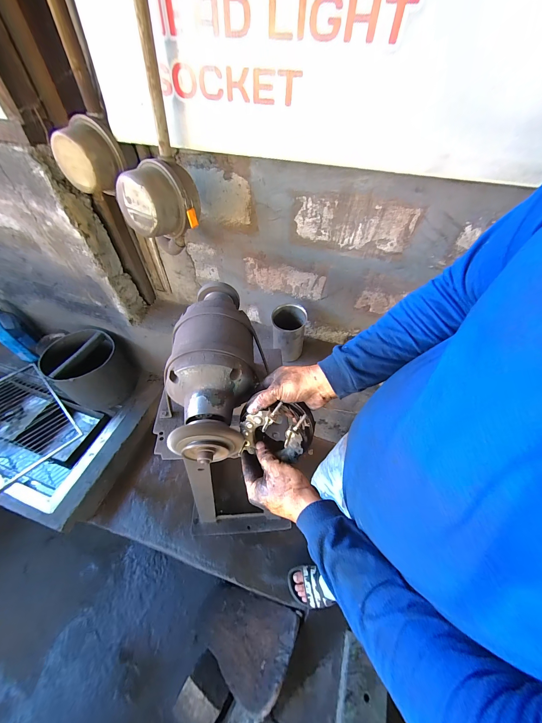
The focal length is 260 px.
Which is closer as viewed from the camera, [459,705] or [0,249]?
[459,705]

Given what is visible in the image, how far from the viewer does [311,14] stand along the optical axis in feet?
1.49

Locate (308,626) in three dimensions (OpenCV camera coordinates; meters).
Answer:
(0.135, 0.969, 0.948)

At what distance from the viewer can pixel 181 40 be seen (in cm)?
51.5

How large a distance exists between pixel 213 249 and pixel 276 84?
496mm

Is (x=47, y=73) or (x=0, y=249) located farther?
(x=0, y=249)

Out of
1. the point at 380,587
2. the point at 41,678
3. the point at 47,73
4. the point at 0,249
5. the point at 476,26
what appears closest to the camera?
the point at 380,587

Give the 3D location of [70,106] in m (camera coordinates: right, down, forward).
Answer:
(-0.522, -0.661, 0.674)

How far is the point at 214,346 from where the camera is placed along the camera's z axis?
1.451ft

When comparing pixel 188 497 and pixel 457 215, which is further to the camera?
pixel 188 497

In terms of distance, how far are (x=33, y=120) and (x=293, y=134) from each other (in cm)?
67.1

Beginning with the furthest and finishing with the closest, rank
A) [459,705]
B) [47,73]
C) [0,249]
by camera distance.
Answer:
[0,249] > [47,73] > [459,705]

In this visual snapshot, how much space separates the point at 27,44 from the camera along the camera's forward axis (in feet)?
1.97

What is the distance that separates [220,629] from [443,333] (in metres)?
1.55

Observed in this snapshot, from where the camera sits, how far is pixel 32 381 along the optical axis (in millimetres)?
1468

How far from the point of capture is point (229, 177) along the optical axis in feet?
2.44

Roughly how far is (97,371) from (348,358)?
1181 mm

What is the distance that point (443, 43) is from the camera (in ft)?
1.48

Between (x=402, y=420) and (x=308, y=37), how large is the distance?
2.235ft

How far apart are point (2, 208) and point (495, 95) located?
1.36 metres

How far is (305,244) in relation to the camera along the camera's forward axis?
81.5 cm

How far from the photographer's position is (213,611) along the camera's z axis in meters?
1.32

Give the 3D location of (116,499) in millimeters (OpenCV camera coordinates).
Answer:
(-678, 606, 1139)
